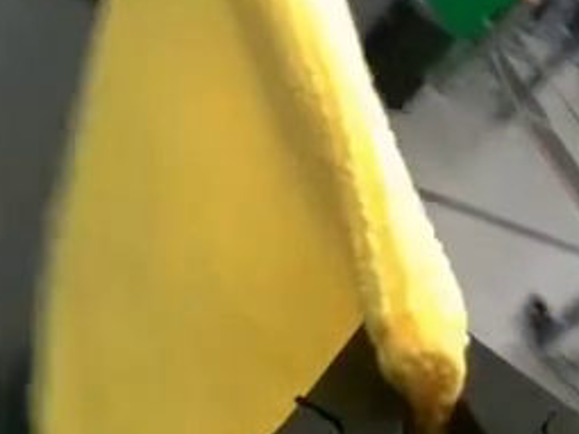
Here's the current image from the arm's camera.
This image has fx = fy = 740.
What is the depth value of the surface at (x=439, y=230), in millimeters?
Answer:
2752 mm.
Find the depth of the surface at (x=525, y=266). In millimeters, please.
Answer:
3043 mm.
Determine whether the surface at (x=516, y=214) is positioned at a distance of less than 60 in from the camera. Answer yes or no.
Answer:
No.
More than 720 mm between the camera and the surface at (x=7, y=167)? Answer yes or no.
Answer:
No.
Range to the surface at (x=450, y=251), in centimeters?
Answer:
270.1 cm.
